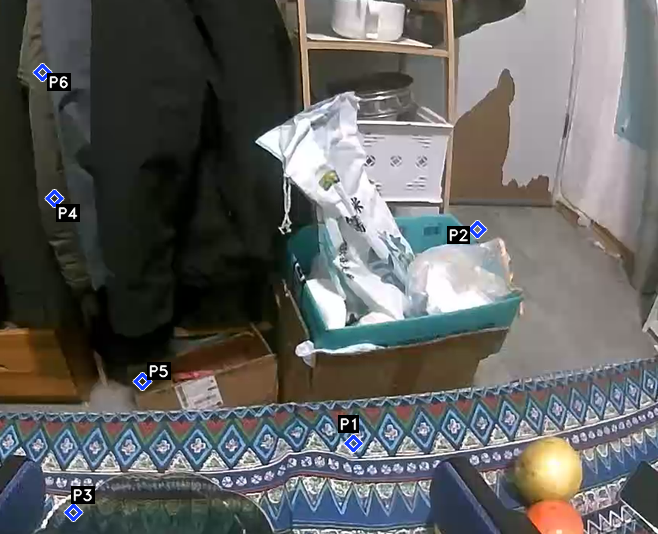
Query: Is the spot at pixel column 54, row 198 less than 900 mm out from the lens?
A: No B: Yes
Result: B: Yes
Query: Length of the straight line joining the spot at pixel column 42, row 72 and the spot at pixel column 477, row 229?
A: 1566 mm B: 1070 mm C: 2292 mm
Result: A: 1566 mm
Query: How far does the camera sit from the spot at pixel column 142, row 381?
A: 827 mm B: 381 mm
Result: A: 827 mm
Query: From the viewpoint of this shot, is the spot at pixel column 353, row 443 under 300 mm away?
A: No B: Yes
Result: A: No
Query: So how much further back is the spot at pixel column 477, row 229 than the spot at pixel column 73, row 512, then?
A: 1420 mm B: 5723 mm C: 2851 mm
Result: A: 1420 mm
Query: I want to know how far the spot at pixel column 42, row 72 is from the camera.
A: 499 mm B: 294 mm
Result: A: 499 mm
